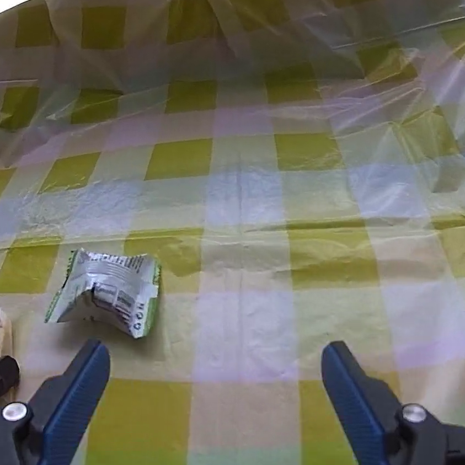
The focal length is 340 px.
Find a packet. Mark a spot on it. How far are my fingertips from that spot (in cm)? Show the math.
Where the fingertips would meet: pixel (219, 349), depth ~ 12.9 cm
Packet: pixel (106, 292), depth ~ 17.9 cm
Forward = object depth - fingertip depth = 17.9 - 12.9 = 5.0 cm
Right of the fingertips ~ -6.1 cm
Down from the fingertips ~ -1.6 cm
Straight-line distance = sqrt(forward**2 + right**2 + down**2) = sqrt(5.0**2 + (-6.1)**2 + (-1.6)**2) = 8.0 cm
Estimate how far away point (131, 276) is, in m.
0.19
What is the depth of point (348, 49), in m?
0.30
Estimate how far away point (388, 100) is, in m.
0.28
